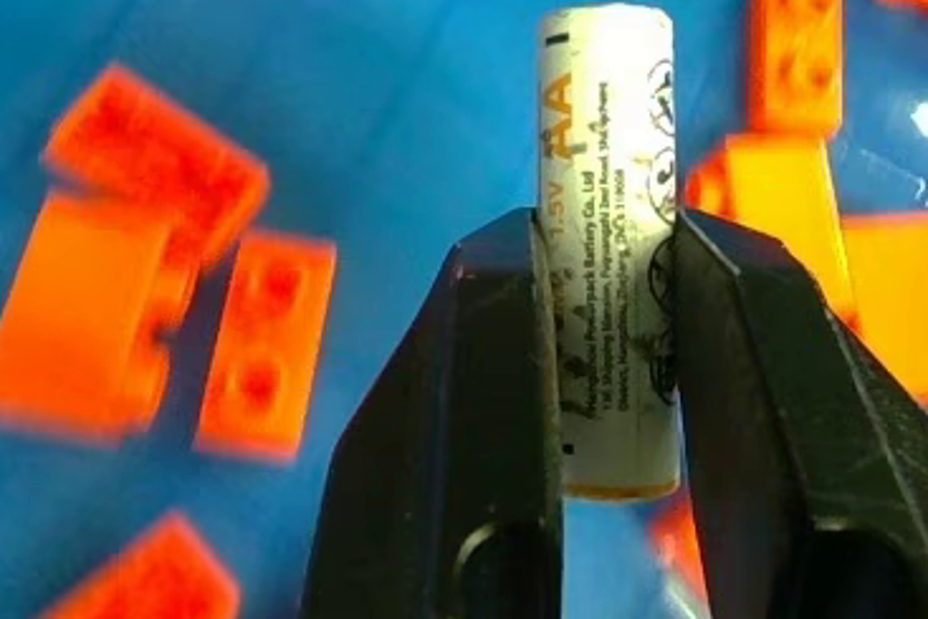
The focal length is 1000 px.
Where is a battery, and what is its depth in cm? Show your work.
Position in the image: (605, 216)
Opposite edges: (605, 6), (609, 498)
Size in pixels = √((609 − 605)² + (498 − 6)²) = 492 px
Physical size ≈ 4.9 cm
Depth = focal length × physical size ÷ size in pixels = 1000 × 4.9 ÷ 492 = 10.0 cm
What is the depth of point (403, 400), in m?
0.073
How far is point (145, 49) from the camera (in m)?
0.171
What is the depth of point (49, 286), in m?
0.147
